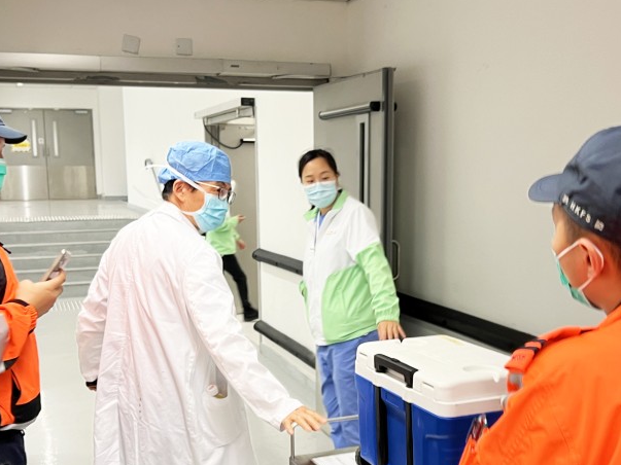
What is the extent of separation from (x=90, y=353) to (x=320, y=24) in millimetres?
2752

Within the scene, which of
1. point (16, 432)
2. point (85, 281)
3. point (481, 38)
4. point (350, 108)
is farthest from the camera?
point (85, 281)

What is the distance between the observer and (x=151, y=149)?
10.8 meters

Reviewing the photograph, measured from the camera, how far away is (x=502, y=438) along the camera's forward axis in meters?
1.00

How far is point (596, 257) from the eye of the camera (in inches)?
41.7

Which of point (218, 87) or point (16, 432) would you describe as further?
point (218, 87)

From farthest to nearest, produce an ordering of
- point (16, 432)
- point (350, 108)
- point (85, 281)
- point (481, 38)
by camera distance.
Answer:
point (85, 281), point (350, 108), point (481, 38), point (16, 432)

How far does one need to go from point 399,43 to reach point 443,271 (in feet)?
4.12

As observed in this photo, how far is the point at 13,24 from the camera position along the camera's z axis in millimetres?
3869

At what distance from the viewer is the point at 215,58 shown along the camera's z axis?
4210 millimetres

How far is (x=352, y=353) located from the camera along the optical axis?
333 cm

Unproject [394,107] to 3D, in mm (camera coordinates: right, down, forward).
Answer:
(442, -650, 3939)

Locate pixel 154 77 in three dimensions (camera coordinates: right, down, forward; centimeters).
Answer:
(-86, -86, 419)

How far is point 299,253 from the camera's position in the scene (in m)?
5.60

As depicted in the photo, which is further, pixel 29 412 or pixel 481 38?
pixel 481 38

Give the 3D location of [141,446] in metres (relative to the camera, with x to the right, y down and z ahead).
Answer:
(-0.51, 0.65, 2.20)

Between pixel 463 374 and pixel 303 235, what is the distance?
13.2 ft

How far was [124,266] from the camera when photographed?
223 cm

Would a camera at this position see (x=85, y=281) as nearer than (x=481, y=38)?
No

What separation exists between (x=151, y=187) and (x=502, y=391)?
10.00 meters

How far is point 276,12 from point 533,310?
92.3 inches

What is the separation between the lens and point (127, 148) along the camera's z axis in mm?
12616

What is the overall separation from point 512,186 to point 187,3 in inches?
82.8
